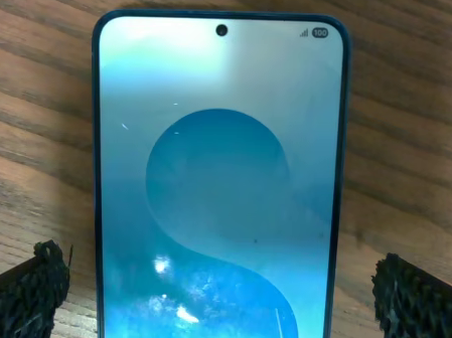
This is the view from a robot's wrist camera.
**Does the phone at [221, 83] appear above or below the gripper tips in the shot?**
Above.

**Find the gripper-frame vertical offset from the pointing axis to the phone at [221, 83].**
2.0 in up.

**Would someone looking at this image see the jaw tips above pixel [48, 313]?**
Yes.

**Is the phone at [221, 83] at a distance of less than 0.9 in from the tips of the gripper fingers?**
No.

